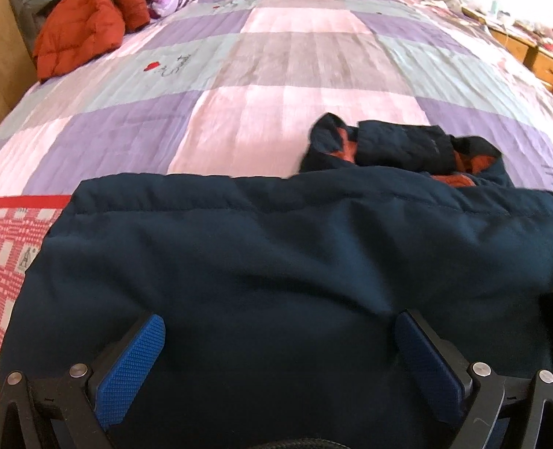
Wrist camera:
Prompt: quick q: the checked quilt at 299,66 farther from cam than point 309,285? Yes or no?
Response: yes

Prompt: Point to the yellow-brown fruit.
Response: The camera can't see the yellow-brown fruit from here.

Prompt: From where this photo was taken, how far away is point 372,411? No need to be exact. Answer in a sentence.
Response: Point 372,411 is at a depth of 9 centimetres.

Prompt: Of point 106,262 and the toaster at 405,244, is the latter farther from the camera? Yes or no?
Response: I can't find the toaster in this picture.

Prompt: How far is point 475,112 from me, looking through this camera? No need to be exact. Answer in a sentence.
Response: The z-distance from the camera to point 475,112 is 24 centimetres.

